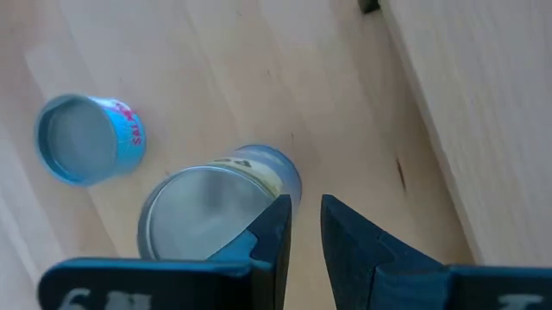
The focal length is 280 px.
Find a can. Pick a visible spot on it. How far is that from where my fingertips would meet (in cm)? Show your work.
Where the fingertips would meet: at (304, 206), depth: about 11.0 cm
Can: at (89, 127), depth: about 19.9 cm
Ahead = object depth - fingertip depth = 19.9 - 11.0 = 8.9 cm
Right of the fingertips: about -14.6 cm
Down from the fingertips: about -4.0 cm
Total distance = sqrt(ahead^2 + right^2 + down^2) = sqrt(8.9^2 + (-14.6)^2 + (-4.0)^2) = 17.6 cm
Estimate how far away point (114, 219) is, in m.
0.234
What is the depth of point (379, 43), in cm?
18.9
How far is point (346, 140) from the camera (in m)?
0.201
